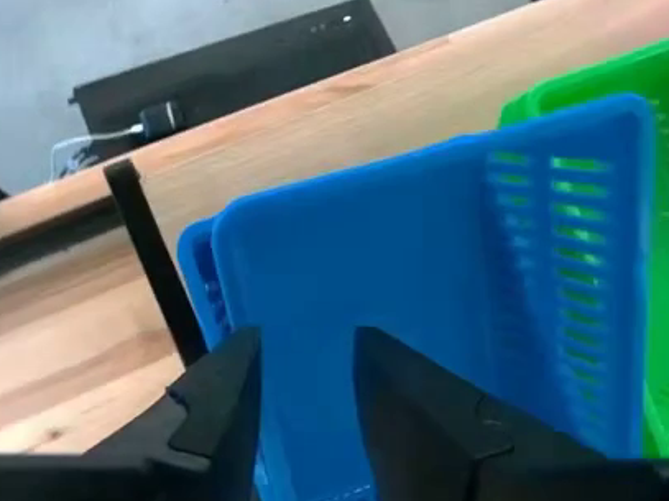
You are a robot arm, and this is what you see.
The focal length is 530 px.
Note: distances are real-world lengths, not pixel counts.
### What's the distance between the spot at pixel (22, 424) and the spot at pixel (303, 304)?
23.5 cm.

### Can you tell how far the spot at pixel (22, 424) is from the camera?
32.2 cm.

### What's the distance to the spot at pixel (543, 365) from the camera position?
22.2 cm.

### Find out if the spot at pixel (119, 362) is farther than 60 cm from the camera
No.

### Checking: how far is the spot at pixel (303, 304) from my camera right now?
22.0 cm.

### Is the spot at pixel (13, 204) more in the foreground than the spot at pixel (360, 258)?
No.

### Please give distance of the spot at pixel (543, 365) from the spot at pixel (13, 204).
31.7 cm.

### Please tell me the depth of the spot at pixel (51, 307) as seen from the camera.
33.3 cm.

